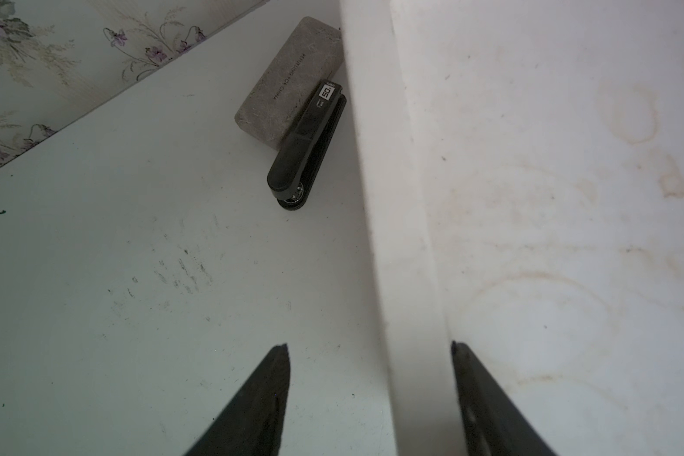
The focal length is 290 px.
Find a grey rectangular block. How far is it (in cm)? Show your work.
Location: (309, 57)
Edges: (253, 136), (331, 27)
Apparent size = √((331 − 253)² + (136 − 27)²) = 134 px
Real size ≈ 16.2 cm
Distance = focal length × real size / apparent size = 290 × 16.2 / 134 = 35.1 cm
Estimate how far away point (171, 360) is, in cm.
32.2
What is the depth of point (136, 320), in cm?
33.2
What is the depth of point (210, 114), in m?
0.385
